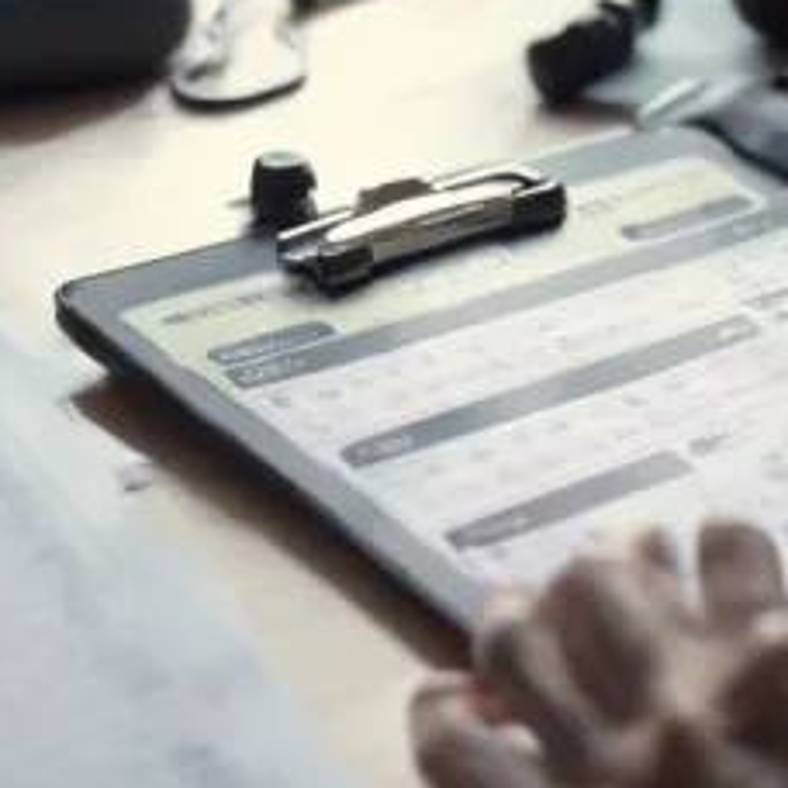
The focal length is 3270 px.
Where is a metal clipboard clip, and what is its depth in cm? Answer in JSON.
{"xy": [419, 222], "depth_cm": 88.1}
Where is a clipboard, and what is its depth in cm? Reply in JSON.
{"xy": [751, 430], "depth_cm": 80.8}
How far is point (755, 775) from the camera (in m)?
0.647
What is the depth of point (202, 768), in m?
0.705
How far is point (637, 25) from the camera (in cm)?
101.1
